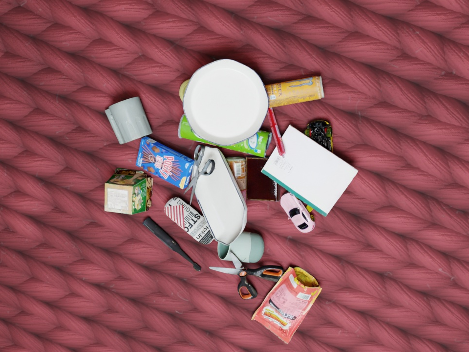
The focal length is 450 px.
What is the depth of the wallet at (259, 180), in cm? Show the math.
Opposite edges: (262, 158), (262, 200)
Physical size parallel to the image plane ≈ 11.4 cm
Size in pixels = 200 − 158 = 42 px
Depth = focal length × physical size ÷ size in pixels = 450 × 11.4 ÷ 42 = 122.1 cm
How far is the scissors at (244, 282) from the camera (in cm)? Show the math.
Opposite edges: (209, 267), (283, 273)
Physical size parallel to the image plane ≈ 20.0 cm
Size in pixels = √((283 − 209)² + (273 − 267)²) = 74 px
Depth = focal length × physical size ÷ size in pixels = 450 × 20.0 ÷ 74 = 121.6 cm
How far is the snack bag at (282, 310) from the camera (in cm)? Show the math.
Opposite edges: (309, 273), (269, 330)
Physical size parallel to the image plane ≈ 19.4 cm
Size in pixels = √((309 − 269)² + (330 − 273)²) = 70 px
Depth = focal length × physical size ÷ size in pixels = 450 × 19.4 ÷ 70 = 124.7 cm
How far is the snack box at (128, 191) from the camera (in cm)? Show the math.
Opposite edges: (104, 191), (151, 191)
Physical size parallel to the image plane ≈ 13.0 cm
Size in pixels = 151 − 104 = 47 px
Depth = focal length × physical size ÷ size in pixels = 450 × 13.0 ÷ 47 = 124.5 cm
